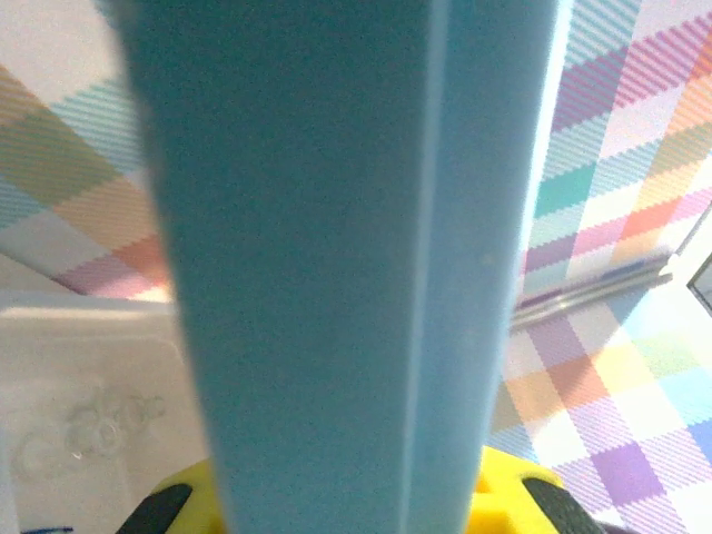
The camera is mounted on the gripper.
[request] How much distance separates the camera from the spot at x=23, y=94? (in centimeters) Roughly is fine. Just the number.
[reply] 35
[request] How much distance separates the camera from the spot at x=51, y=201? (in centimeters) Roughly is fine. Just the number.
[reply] 44
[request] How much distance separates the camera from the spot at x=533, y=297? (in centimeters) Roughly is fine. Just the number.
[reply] 92
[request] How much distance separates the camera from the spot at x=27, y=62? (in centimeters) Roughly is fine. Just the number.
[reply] 33
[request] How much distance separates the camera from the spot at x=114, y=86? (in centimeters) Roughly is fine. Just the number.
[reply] 36
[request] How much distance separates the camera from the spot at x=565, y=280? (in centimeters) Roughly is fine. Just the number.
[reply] 89
